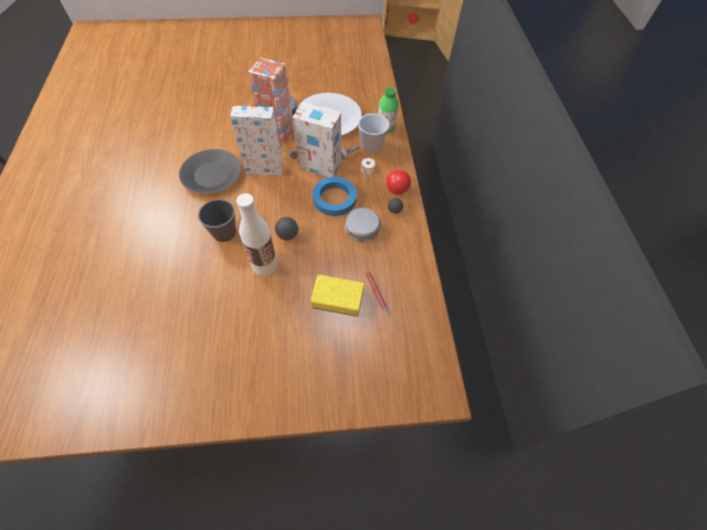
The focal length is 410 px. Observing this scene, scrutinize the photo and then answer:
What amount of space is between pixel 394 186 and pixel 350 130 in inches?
10.11

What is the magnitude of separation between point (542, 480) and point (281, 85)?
140.7 cm

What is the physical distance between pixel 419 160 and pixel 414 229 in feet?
3.58

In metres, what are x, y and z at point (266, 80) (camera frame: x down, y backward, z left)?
(-0.454, -1.003, 0.213)

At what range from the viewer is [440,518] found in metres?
1.24

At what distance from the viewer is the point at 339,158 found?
3.609 ft

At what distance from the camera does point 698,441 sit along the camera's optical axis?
1.37 m

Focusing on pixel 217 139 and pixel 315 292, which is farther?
pixel 217 139

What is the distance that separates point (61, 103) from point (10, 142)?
1.12 m

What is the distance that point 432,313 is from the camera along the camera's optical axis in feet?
2.97

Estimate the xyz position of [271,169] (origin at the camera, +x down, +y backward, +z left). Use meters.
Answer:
(-0.253, -1.081, 0.218)

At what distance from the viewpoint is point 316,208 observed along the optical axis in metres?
1.04

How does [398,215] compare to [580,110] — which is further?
[580,110]

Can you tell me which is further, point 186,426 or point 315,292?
point 315,292

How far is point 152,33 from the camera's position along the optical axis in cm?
143.3

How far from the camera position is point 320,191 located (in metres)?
1.06

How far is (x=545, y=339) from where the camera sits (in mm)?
1105
